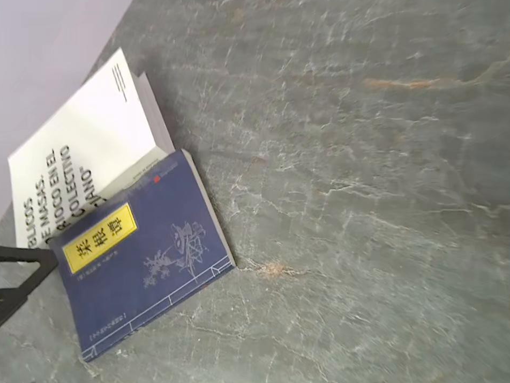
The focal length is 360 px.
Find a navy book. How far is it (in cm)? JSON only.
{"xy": [144, 251], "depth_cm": 36.3}
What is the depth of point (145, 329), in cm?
34.6
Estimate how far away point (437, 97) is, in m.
0.274
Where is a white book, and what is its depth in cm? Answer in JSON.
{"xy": [105, 137], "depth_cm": 40.6}
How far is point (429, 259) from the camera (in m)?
0.243
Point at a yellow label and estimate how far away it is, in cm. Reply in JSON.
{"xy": [98, 240], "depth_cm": 39.1}
